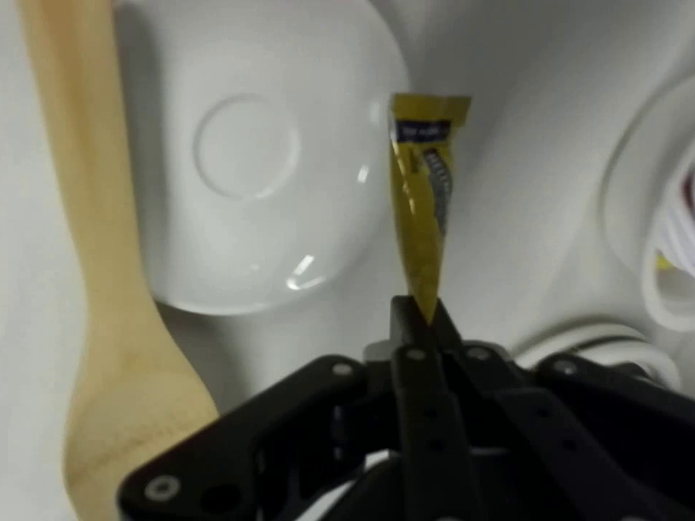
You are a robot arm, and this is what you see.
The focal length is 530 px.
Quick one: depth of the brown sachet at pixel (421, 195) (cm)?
14.3 cm.
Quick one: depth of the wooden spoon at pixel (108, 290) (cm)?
18.7 cm.
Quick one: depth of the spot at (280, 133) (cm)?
19.8 cm.
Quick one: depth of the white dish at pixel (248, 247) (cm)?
21.1 cm.
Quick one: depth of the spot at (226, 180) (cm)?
19.7 cm.
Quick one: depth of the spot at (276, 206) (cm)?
21.0 cm.
